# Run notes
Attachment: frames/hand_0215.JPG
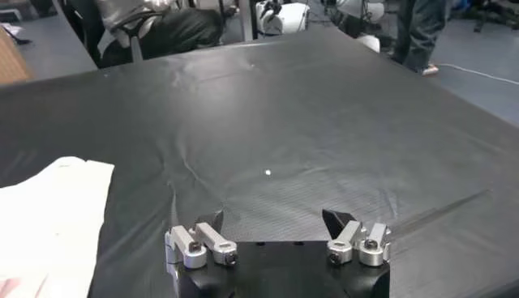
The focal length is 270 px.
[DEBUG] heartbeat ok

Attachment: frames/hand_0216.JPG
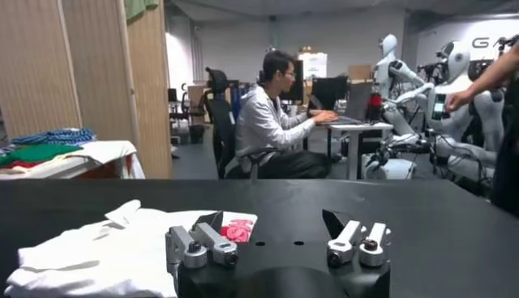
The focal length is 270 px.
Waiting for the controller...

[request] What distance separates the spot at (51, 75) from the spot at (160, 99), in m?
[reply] ~0.835 metres.
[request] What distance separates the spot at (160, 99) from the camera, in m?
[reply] ~2.518 metres.
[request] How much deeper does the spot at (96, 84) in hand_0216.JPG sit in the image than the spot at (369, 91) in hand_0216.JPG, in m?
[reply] ~0.565 metres.
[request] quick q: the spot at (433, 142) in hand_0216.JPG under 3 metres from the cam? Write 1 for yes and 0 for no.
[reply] 1
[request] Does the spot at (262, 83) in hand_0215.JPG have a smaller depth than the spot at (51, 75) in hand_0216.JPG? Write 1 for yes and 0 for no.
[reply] 1
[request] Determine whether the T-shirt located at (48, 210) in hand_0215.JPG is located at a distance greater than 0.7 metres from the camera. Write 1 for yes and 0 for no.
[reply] 0
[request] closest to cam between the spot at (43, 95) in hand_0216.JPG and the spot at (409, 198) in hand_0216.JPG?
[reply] The spot at (409, 198) in hand_0216.JPG.
